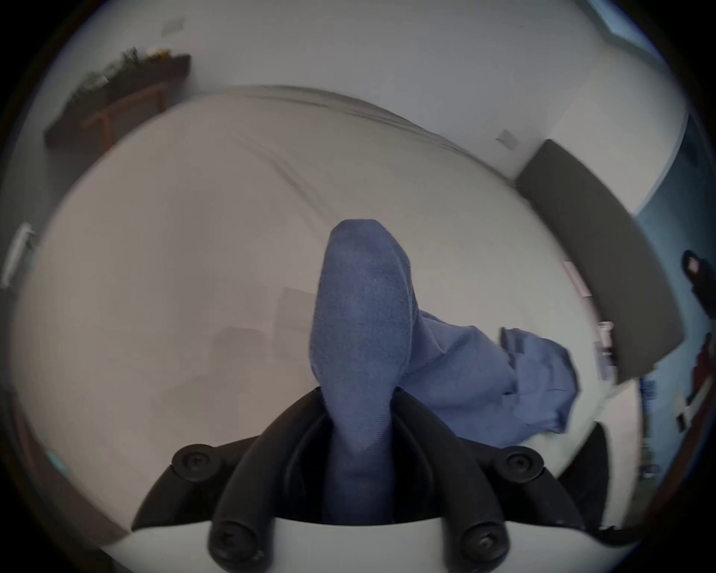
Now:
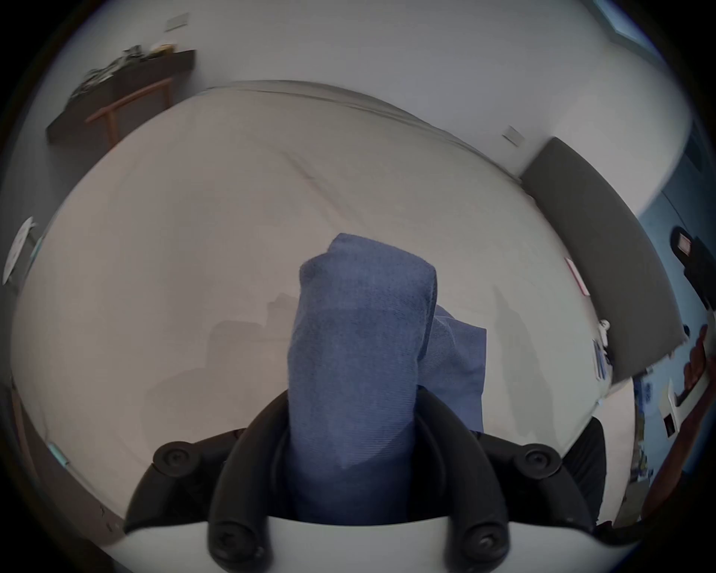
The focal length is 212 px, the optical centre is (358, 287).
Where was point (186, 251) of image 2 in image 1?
[187, 261]
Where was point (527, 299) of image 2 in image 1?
[523, 301]
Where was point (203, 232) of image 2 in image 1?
[203, 242]
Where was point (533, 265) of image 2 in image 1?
[529, 266]
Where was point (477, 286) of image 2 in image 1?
[474, 290]
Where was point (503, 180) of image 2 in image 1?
[498, 184]
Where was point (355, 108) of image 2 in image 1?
[350, 115]
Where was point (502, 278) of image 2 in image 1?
[498, 281]
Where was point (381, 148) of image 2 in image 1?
[376, 155]
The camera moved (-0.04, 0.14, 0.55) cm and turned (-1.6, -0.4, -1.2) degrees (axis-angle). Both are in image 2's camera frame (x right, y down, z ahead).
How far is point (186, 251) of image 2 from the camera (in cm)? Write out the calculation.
Same point in image 1: (187, 261)
Lens distortion: too large to triangulate
Estimated depth ≈ 18.3 cm
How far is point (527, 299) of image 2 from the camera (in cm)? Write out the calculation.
Same point in image 1: (523, 301)
Lens distortion: too large to triangulate
Estimated depth ≈ 34.9 cm
